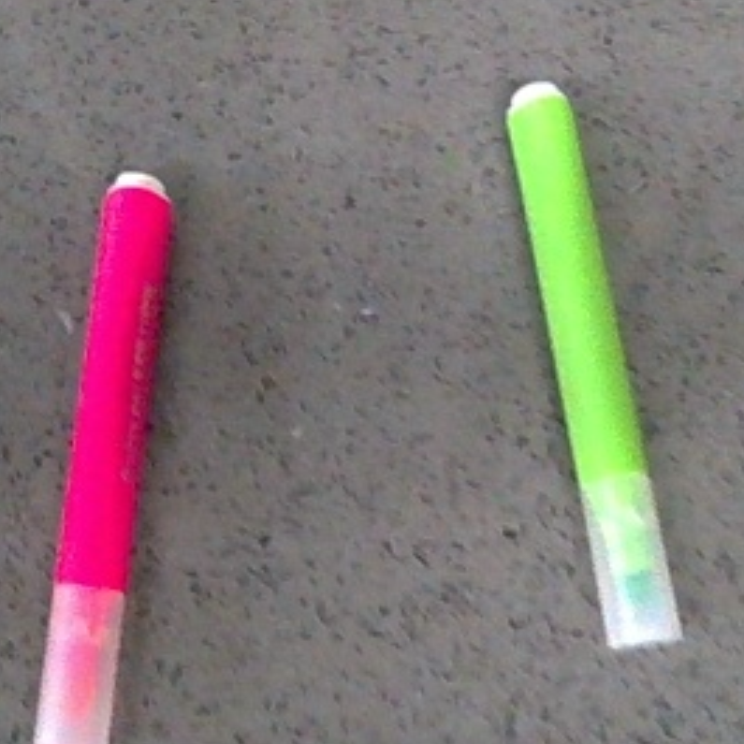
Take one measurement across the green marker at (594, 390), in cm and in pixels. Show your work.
True span ≈ 12.8 cm
Edge pixels: (534, 86), (646, 645)
Span in pixels = √((646 - 534)² + (645 - 86)²) = 570 px
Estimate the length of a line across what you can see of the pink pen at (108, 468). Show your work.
True span ≈ 1.4 cm
Edge pixels: (70, 464), (137, 472)
Span in pixels = √((137 - 70)² + (472 - 464)²) = 67 px
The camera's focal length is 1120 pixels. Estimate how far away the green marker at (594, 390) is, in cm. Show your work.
Distance = focal length × true span / span in pixels = 1120 × 12.8 / 570 = 25.2 cm
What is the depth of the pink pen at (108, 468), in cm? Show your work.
Distance = focal length × true span / span in pixels = 1120 × 1.4 / 67 = 23.4 cm
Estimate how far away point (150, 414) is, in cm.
25.5
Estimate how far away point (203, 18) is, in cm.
28.8
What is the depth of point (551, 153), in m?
0.257
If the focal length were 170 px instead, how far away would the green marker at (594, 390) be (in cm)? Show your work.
Distance = focal length × true span / span in pixels = 170 × 12.8 / 570 = 3.8 cm
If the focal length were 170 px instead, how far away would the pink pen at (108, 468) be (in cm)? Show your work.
Distance = focal length × true span / span in pixels = 170 × 1.4 / 67 = 3.6 cm
